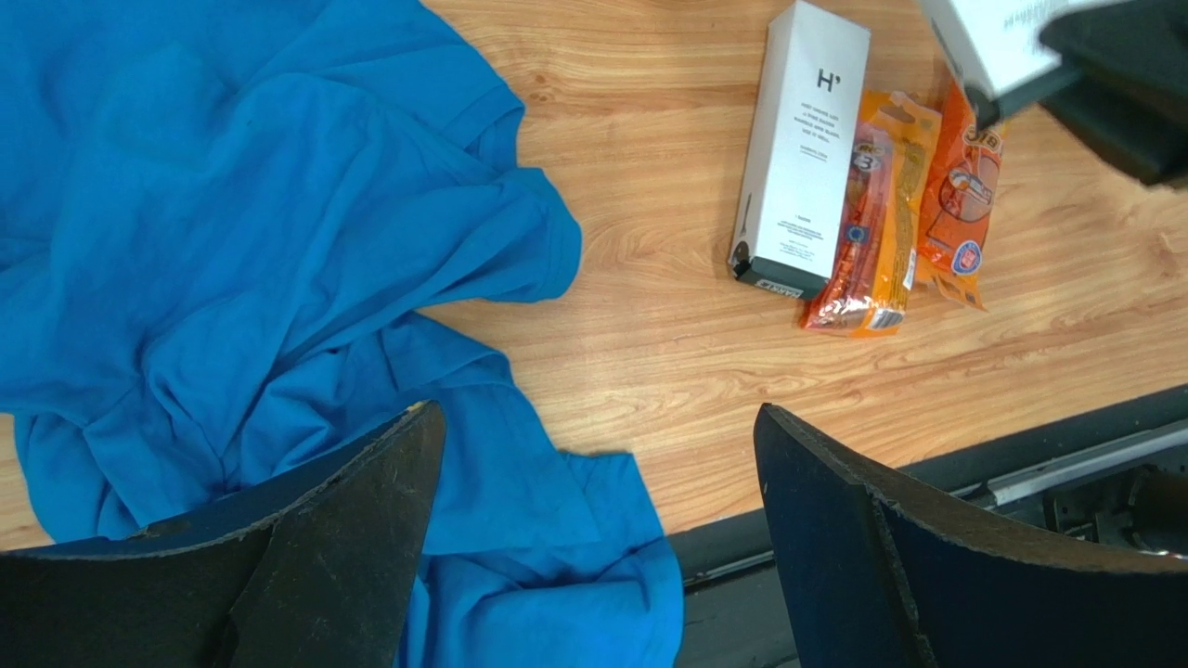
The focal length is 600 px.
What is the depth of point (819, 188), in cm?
36.4
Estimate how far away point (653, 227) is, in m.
0.367
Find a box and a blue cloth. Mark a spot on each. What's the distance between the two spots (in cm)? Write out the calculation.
Box: pixel (819, 44), depth ≈ 36.7 cm
Blue cloth: pixel (265, 188), depth ≈ 27.7 cm
Difference across the image ≈ 31.0 cm
Depth difference = 36.7 - 27.7 = 9.0 cm
Straight-line distance = sqrt(difference across the image^2 + depth difference^2) = sqrt(31.0^2 + 9.0^2) = 32.3 cm
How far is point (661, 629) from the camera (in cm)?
33.2
